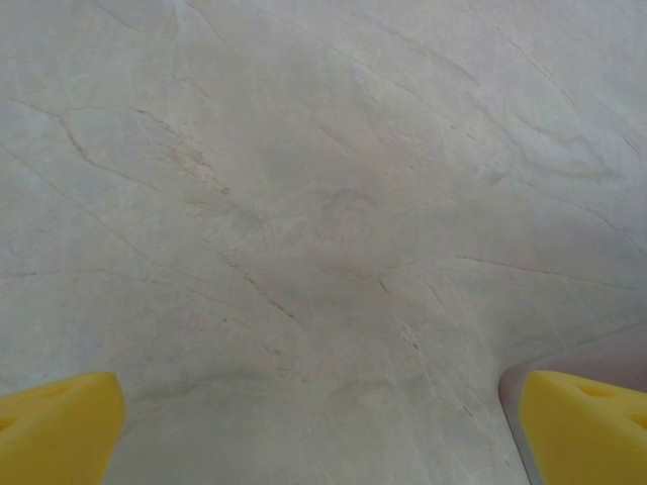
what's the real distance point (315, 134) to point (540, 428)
14.5cm
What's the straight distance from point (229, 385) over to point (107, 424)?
5.7cm
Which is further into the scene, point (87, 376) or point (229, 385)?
point (229, 385)
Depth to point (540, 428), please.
8.6cm
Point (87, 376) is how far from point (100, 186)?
9.4cm
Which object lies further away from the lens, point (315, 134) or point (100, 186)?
point (315, 134)
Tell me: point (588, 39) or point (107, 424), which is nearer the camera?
point (107, 424)
